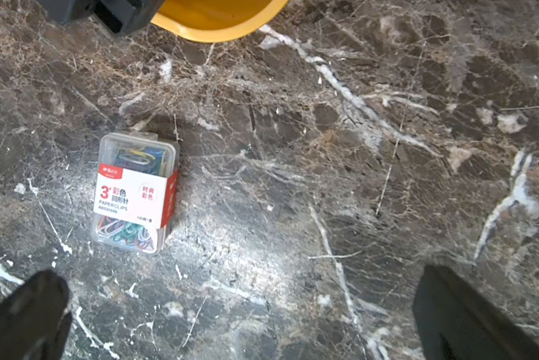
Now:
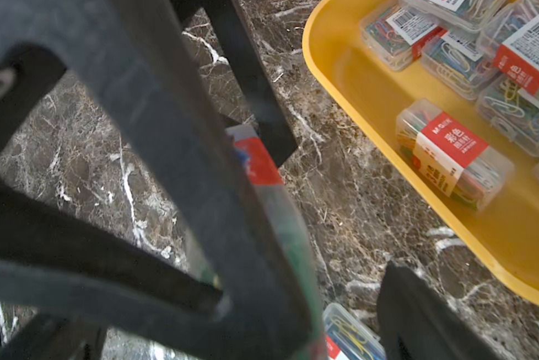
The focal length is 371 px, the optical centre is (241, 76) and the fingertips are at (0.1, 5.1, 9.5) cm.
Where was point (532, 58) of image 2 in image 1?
out of view
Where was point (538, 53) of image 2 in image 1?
out of view
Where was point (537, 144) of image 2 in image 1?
out of view
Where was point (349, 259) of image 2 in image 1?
[111, 88]
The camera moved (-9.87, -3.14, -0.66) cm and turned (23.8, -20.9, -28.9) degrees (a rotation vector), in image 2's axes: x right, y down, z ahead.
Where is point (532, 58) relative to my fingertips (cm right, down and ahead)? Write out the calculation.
Same point in image 1: out of view, so can't triangulate
Depth ≈ 23.5 cm
Right of the camera = (x - centre x) * depth / focal length = (532 - 241) * 23.5 / 371 = 18.4 cm
Down from the camera = (y - centre y) * depth / focal length = (58 - 76) * 23.5 / 371 = -1.1 cm
From the fingertips = (right, down, depth) - fingertips = (18.4, -1.1, 23.5) - (0.1, 5.1, 9.5) = (18.3, -6.2, 14.0) cm
Would the fingertips close on that exact spot? no
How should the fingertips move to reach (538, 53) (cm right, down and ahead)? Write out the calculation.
Same point in image 1: out of view, so can't triangulate
Depth ≈ 23.5 cm
Right of the camera = (x - centre x) * depth / focal length = (538 - 241) * 23.5 / 371 = 18.8 cm
Down from the camera = (y - centre y) * depth / focal length = (53 - 76) * 23.5 / 371 = -1.5 cm
From the fingertips = (right, down, depth) - fingertips = (18.8, -1.5, 23.5) - (0.1, 5.1, 9.5) = (18.7, -6.6, 14.0) cm
Would the fingertips close on that exact spot? no
